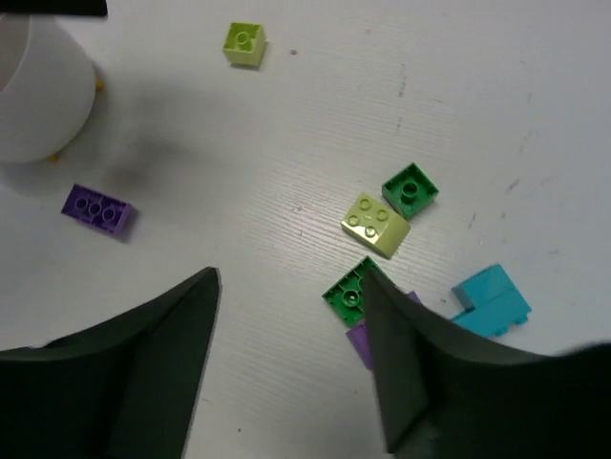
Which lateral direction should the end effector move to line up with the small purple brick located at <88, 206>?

left

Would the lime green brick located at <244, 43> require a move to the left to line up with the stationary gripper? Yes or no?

No.

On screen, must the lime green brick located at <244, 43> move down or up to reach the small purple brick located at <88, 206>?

down

